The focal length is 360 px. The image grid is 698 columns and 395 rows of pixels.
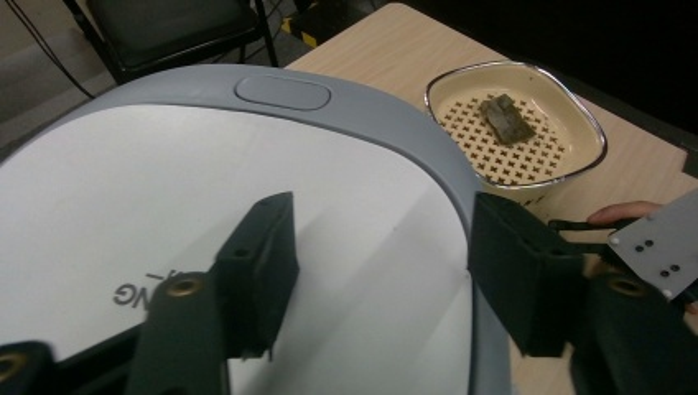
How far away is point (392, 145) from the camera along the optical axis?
13.8 cm

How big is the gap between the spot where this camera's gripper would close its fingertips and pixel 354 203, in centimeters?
1.1

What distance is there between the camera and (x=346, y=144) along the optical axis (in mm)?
137

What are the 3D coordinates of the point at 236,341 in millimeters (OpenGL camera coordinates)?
(-22, -28, -69)

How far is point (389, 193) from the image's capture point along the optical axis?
0.13 m

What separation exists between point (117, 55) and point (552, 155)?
1.01 meters

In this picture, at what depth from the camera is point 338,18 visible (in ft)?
5.01

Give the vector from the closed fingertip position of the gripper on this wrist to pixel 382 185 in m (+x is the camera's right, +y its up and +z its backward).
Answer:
(0.002, 0.011, -0.016)

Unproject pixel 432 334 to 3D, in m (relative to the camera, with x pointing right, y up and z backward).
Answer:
(0.021, -0.034, -0.088)

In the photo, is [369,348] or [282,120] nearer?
[369,348]

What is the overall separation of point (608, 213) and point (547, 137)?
0.09 meters

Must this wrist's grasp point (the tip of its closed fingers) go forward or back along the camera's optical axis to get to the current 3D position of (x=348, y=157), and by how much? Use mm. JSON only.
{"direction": "forward", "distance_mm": 21}

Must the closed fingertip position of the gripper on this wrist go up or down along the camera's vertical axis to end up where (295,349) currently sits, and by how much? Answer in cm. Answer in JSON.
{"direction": "down", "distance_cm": 3.0}

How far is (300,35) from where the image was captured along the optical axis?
1566mm

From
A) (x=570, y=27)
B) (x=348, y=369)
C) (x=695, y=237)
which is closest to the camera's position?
(x=348, y=369)

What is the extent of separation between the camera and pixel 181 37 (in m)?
0.94

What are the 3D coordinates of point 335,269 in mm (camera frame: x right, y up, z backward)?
(-3, -19, -95)

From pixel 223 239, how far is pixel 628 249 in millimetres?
292

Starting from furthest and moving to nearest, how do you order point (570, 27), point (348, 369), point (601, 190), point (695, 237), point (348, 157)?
point (570, 27)
point (601, 190)
point (695, 237)
point (348, 157)
point (348, 369)

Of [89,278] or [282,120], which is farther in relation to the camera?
[282,120]

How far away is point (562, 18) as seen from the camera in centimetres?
131.2

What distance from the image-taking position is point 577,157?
0.32 meters

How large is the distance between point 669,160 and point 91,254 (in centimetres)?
62.5

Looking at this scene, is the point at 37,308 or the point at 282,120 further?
the point at 282,120

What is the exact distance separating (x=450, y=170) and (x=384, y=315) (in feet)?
0.22

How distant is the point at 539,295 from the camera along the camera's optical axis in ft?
0.22
